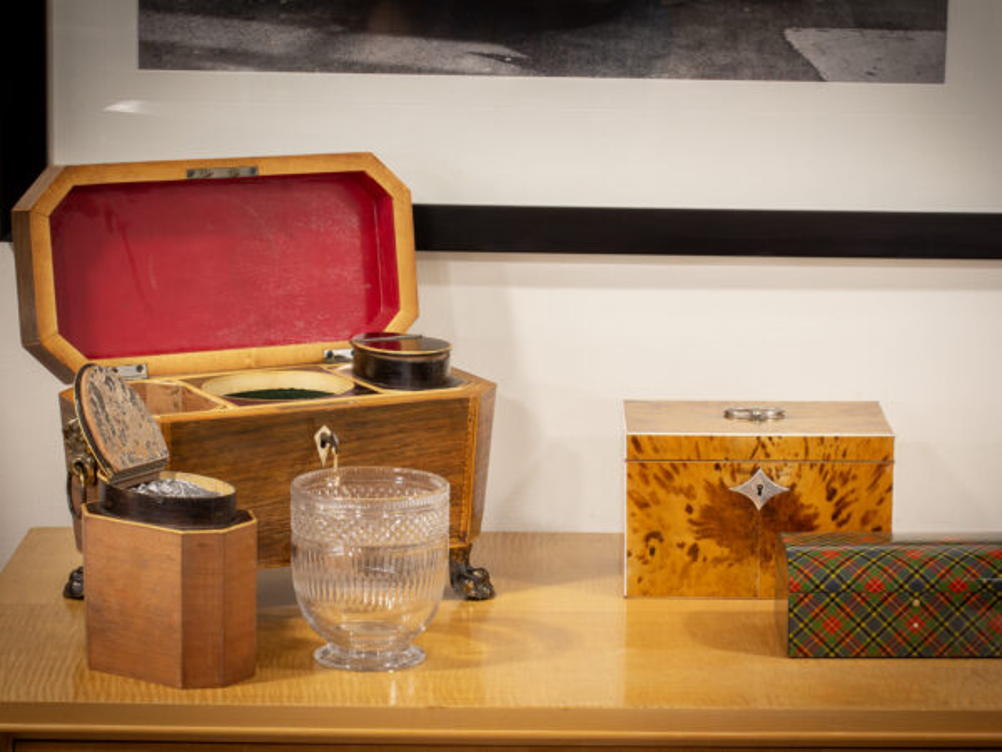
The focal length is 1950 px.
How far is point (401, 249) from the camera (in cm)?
148.3
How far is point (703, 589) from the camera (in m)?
1.41
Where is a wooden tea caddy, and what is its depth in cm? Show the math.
Position in the image: (247, 325)
Endpoints: (27, 194), (485, 468)
Apparent size = sqrt((485 - 27)^2 + (468 - 194)^2) = 534 px
Actual size ≈ 39.7 cm
Depth = focal length * actual size / apparent size = 1950 * 39.7 / 534 = 145.0 cm
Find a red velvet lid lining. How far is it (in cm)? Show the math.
Position in the image: (224, 263)
Endpoints: (54, 273), (394, 253)
Apparent size = sqrt((394 - 54)^2 + (273 - 253)^2) = 341 px
Actual size ≈ 26.0 cm
Depth = focal length * actual size / apparent size = 1950 * 26.0 / 341 = 148.7 cm
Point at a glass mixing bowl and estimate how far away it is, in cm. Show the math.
Position in the image: (369, 562)
Endpoints: (368, 670), (371, 468)
Apparent size = sqrt((371 - 368)^2 + (670 - 468)^2) = 202 px
Actual size ≈ 13.1 cm
Depth = focal length * actual size / apparent size = 1950 * 13.1 / 202 = 126.5 cm
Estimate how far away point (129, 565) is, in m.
1.23
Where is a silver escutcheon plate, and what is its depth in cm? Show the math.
Position in the image: (759, 488)
Endpoints: (732, 488), (787, 488)
Apparent size = 787 - 732 = 55 px
Actual size ≈ 3.9 cm
Depth = focal length * actual size / apparent size = 1950 * 3.9 / 55 = 138.3 cm
